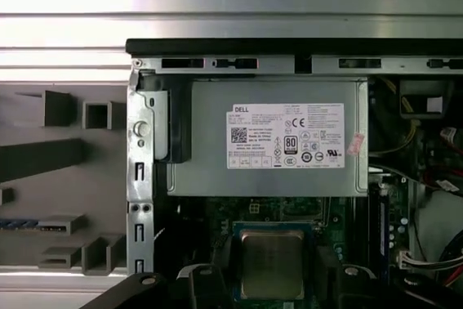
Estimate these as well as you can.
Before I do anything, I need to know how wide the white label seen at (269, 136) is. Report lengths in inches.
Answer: 1.7 inches
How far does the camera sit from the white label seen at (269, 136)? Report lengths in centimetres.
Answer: 21.4 centimetres
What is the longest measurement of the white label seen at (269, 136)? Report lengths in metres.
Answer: 0.077 metres
